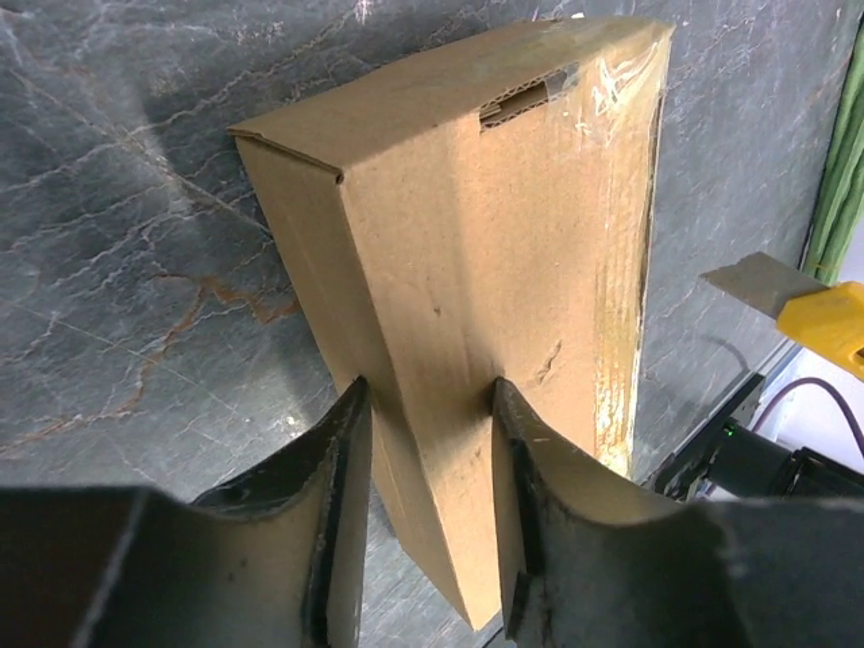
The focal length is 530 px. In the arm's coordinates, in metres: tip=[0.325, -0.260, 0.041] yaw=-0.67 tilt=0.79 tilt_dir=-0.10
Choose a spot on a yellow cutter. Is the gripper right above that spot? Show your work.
Yellow cutter: pixel (821, 324)
Where the gripper would land: (432, 394)
Offset right in the image ≈ 0.062 m
Offset up in the image ≈ 0.028 m
Image right, in the arm's axes = (cos(yaw), sin(yaw)) = (cos(-0.67), sin(-0.67)) = (0.784, -0.621)
Image up, in the arm's axes = (-sin(yaw), cos(yaw)) = (0.621, 0.784)
Move = offset right × image right + offset up × image up = 0.062 × (0.784, -0.621) + 0.028 × (0.621, 0.784) = (0.066, -0.017) m
Target = tip + move = (0.325, -0.260) + (0.066, -0.017) = (0.391, -0.277) m
Length of the move = √(0.066² + (-0.017)²) = 0.068 m
Lined up (within 0.02 m)? 0.068 ≥ 0.02, so no
